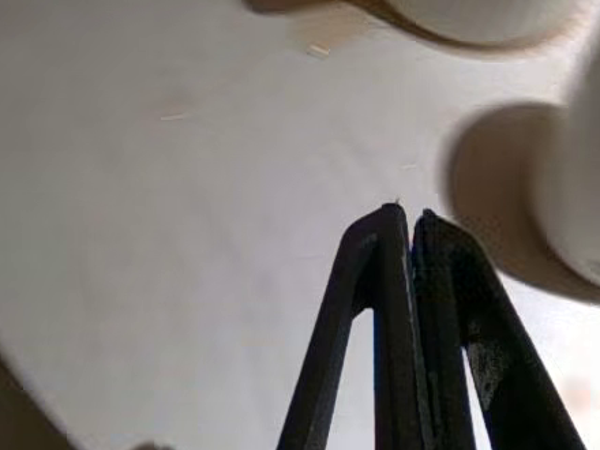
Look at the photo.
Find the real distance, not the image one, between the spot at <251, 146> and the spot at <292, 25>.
6 centimetres
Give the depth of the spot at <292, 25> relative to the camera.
35 centimetres
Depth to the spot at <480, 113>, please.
34 centimetres
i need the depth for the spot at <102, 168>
31 centimetres
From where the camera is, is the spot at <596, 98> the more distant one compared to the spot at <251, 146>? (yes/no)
no
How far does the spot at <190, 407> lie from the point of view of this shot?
27 centimetres
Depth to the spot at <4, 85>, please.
32 centimetres
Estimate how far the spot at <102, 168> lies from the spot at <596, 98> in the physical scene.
16 centimetres
